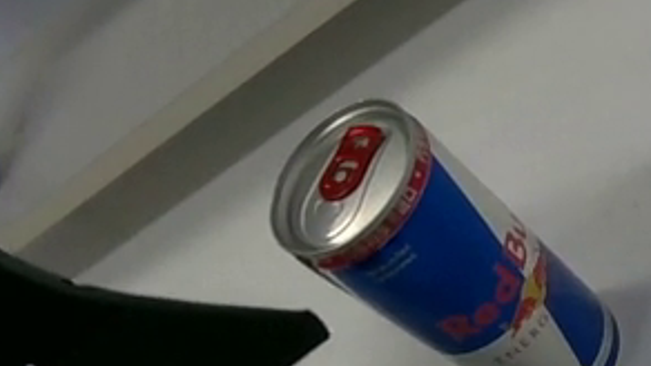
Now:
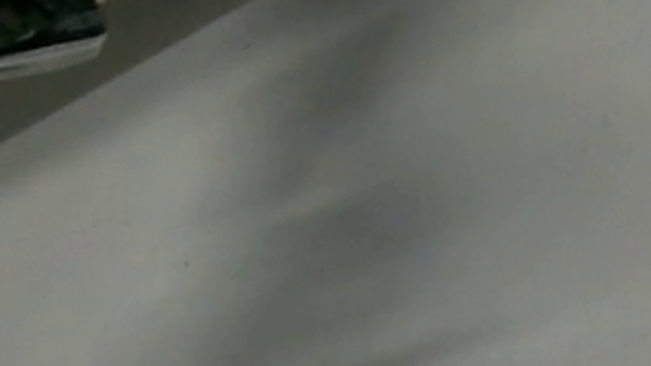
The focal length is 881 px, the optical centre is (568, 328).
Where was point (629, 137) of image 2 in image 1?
out of view
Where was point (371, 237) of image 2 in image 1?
hidden
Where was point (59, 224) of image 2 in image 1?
hidden
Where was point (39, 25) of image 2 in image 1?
moved
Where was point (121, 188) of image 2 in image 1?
[230, 275]
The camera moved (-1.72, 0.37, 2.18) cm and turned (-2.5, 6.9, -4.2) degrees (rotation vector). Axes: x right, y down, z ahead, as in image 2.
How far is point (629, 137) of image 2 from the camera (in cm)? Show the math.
Match in image 1: out of view, so can't triangulate
Estimated depth: about 33.7 cm
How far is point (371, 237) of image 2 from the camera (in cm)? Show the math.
Match in image 1: hidden, so can't triangulate
Estimated depth: about 36.3 cm
